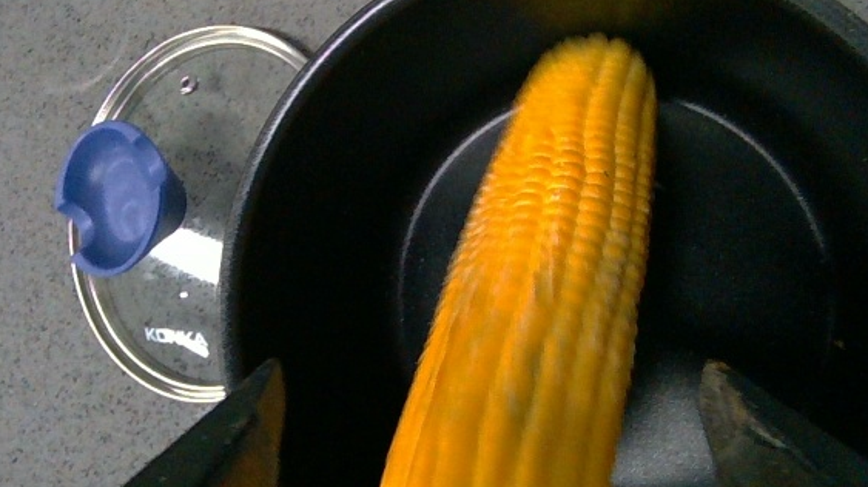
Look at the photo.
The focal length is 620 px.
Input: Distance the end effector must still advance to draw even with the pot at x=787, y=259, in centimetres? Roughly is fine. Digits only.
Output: 8
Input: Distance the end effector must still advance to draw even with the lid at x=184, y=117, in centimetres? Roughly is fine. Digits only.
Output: 20
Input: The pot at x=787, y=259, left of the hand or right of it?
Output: right
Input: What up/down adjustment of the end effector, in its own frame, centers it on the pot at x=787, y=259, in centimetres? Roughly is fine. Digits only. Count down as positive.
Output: 3
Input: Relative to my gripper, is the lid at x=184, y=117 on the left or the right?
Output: left
